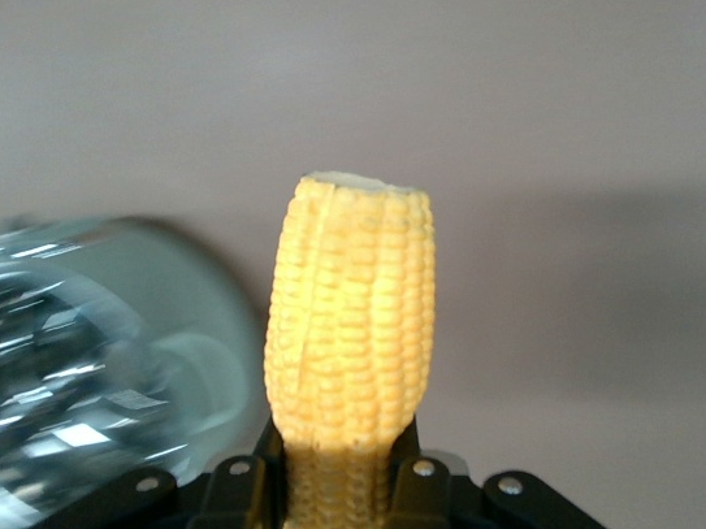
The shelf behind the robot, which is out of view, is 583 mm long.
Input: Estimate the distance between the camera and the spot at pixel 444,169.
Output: 40.2 centimeters
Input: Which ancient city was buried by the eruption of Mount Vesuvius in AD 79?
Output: Pompeii was buried by the eruption of Mount Vesuvius in AD 79.
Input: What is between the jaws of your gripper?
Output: A piece of yellow corn on the cob is between my gripper's black jaws.
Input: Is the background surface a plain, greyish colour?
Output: Yes, the background surface is plain and greyish.
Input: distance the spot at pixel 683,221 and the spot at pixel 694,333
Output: 9.5 centimeters
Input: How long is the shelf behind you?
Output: The shelf behind me is 583 mm long.
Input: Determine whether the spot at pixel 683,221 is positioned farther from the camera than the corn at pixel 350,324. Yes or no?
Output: Yes
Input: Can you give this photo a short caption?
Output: A piece of yellow corn stands out against a plain grey surface, with a blurry shiny object to the left.
